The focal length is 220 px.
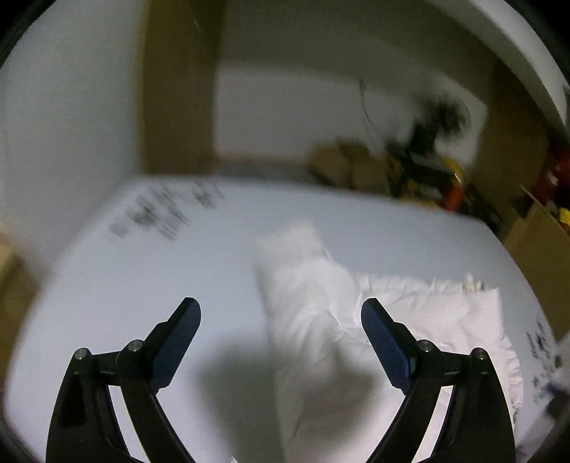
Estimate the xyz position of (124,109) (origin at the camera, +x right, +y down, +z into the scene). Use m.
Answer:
(-0.514, -0.425, 0.477)

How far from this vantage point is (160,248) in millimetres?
347

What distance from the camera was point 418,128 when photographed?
46.48 inches

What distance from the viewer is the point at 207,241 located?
1.181ft

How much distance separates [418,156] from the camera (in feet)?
3.99

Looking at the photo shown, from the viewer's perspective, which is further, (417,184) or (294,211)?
(417,184)

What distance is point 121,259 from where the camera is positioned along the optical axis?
1.052 ft

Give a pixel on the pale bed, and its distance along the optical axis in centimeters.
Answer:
(143, 285), 29.1 centimeters

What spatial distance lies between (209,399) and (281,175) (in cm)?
144.9

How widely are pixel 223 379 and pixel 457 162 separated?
83.58 inches

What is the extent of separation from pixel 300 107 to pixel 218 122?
66.5 centimetres

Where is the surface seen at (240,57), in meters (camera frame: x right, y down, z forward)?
(-0.309, -1.358, 1.182)

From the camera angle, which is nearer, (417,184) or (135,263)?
(135,263)

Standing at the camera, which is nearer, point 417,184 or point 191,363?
point 191,363

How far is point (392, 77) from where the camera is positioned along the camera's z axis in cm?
119.1

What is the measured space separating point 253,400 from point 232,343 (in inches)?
2.89

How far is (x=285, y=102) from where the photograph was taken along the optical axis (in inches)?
56.32

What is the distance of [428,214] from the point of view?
0.57 metres

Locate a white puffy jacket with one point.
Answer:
(356, 321)
